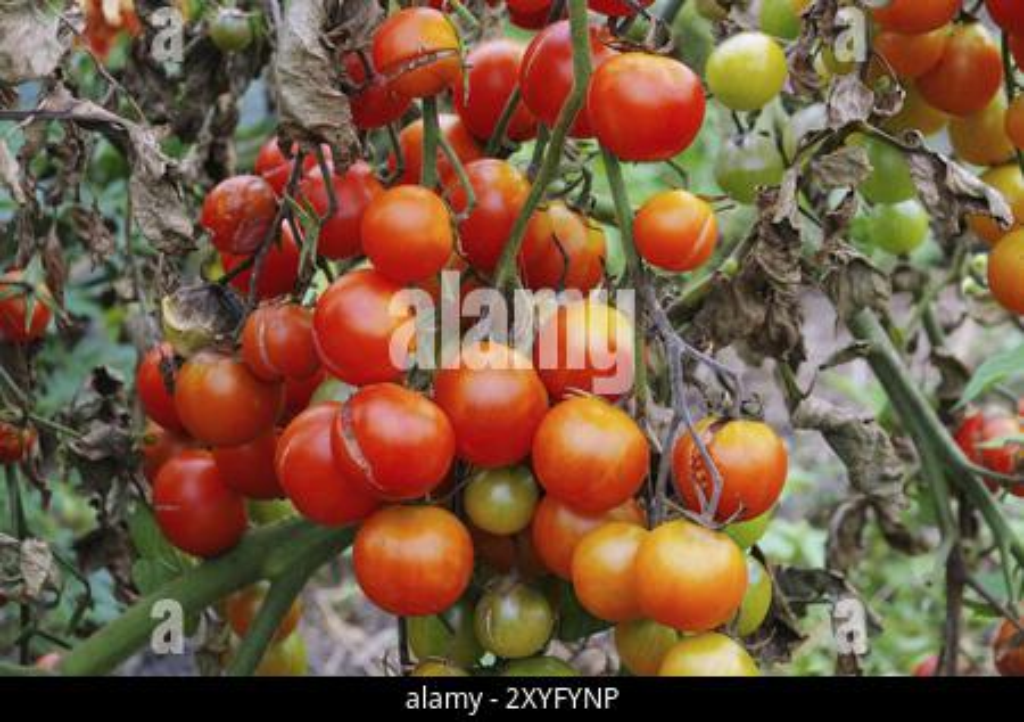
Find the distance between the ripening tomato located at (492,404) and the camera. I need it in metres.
0.639
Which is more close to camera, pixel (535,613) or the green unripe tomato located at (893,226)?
pixel (535,613)
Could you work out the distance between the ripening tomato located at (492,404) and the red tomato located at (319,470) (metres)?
0.064
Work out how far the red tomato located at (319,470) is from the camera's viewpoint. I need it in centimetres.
66.7
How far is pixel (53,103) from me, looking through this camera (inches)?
27.7
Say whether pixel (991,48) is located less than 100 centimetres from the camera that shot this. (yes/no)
yes
